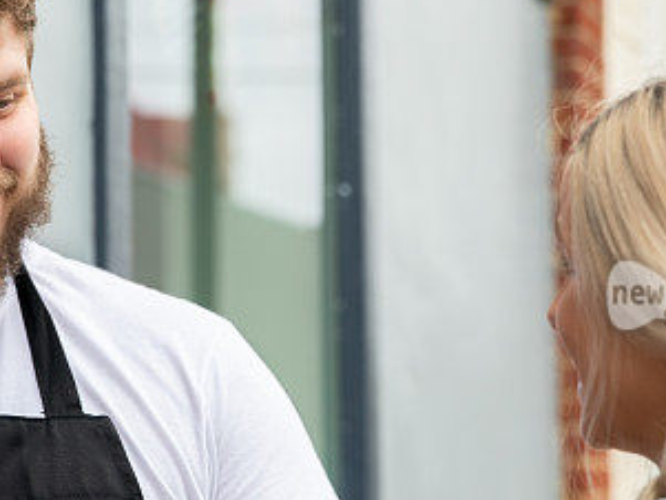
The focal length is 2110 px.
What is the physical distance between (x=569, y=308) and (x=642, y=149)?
0.61 ft

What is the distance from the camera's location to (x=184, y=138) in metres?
4.54

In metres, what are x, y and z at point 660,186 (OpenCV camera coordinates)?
(0.27, -0.05, 1.76)

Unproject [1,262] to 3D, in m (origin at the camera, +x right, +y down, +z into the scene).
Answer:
(-0.37, 0.01, 2.34)

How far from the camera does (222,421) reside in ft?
7.84

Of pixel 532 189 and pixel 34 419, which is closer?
pixel 34 419

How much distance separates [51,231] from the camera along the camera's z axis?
3461 mm

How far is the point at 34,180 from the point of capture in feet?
7.84

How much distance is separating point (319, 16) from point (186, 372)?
9.65 ft

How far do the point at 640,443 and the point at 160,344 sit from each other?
72 cm

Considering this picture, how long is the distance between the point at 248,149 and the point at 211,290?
0.40 m

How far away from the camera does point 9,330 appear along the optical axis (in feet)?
7.94

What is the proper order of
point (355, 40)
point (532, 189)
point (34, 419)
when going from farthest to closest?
point (532, 189), point (355, 40), point (34, 419)

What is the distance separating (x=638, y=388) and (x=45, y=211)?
2.83ft

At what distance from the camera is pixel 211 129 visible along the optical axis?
469cm

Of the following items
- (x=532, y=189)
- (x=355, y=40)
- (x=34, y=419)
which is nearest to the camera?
(x=34, y=419)

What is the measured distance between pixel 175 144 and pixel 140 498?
2.23 meters

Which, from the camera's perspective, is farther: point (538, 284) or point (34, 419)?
point (538, 284)

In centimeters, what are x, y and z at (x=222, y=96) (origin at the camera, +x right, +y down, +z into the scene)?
(-25, -35, 476)

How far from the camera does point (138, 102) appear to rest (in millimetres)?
4246

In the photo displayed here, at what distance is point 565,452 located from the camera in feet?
22.5

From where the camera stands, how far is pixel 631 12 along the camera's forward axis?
7423 mm
